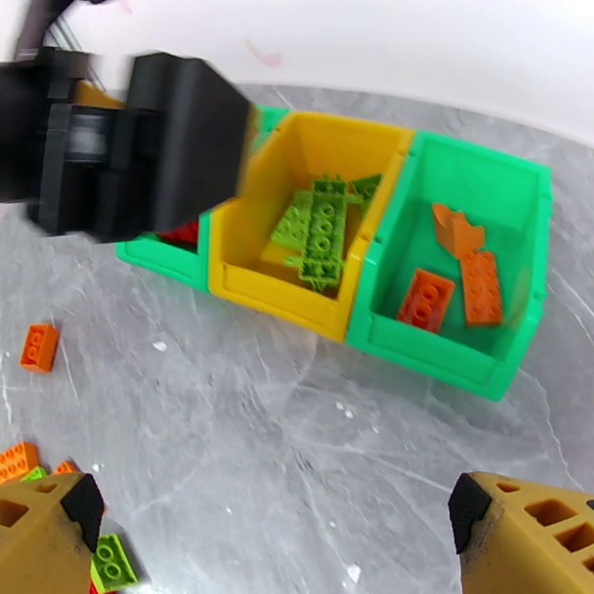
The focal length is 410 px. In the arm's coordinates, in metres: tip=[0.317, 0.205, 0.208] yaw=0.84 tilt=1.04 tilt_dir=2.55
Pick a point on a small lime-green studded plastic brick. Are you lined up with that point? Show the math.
Small lime-green studded plastic brick: at (110, 568)
Spot straight below the gripper: (342, 512)
Error right in the picture: about -0.179 m
Error up in the picture: about -0.056 m
Picture right, in the arm's axes = (cos(yaw), sin(yaw)) = (cos(0.84), sin(0.84)) = (0.667, 0.745)
Picture up, in the arm's axes = (-sin(yaw), cos(yaw)) = (-0.745, 0.667)
Move = error right * picture right + error up * picture up = -0.179 * (0.667, 0.745) + (-0.056) * (-0.745, 0.667) = (-0.078, -0.171) m
New position = tip + move = (0.317, 0.205) + (-0.078, -0.171) = (0.239, 0.034) m
Distance to move = sqrt((-0.078)^2 + (-0.171)^2) = 0.188 m
Lined up (within 0.02 m)? 0.188 >= 0.02, so no
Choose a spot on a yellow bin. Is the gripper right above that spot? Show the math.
Yellow bin: at (309, 147)
Spot straight below the gripper: (342, 512)
Error right in the picture: about 0.000 m
Error up in the picture: about 0.316 m
Picture right, in the arm's axes = (cos(yaw), sin(yaw)) = (cos(0.84), sin(0.84)) = (0.667, 0.745)
Picture up, in the arm's axes = (-sin(yaw), cos(yaw)) = (-0.745, 0.667)
Move = error right * picture right + error up * picture up = 0.000 * (0.667, 0.745) + 0.316 * (-0.745, 0.667) = (-0.235, 0.211) m
New position = tip + move = (0.317, 0.205) + (-0.235, 0.211) = (0.082, 0.416) m
Distance to move = sqrt((-0.235)^2 + 0.211^2) = 0.316 m
Lined up (within 0.02 m)? 0.316 >= 0.02, so no
